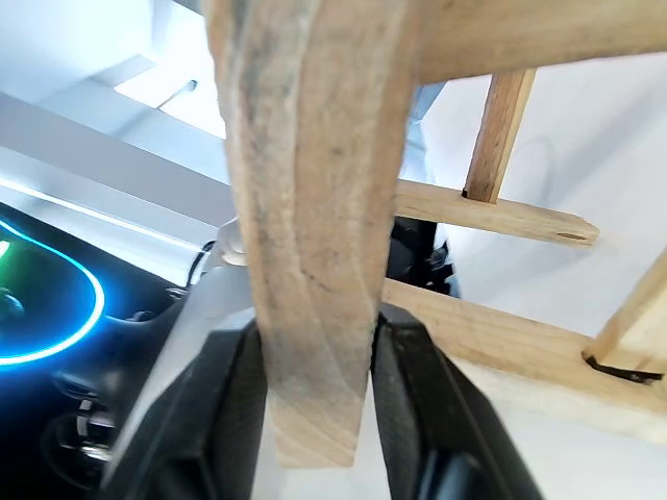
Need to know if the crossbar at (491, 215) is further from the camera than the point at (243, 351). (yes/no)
Yes.
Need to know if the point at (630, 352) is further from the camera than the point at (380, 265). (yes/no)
Yes.
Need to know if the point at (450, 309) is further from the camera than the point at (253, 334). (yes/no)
Yes.
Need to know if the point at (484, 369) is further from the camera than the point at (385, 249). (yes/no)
Yes.
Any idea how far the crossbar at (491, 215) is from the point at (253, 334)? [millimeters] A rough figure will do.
234 mm.
